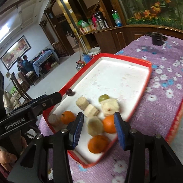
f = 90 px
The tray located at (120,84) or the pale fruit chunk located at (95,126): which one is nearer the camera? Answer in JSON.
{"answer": "pale fruit chunk"}
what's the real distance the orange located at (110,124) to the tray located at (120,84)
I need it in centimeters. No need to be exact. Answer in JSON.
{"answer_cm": 12}
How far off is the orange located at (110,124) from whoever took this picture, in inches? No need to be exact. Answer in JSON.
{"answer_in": 5}
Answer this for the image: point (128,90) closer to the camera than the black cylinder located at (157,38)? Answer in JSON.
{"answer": true}
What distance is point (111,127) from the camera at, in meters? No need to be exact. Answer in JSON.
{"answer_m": 0.13}
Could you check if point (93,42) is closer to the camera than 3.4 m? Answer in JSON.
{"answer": true}
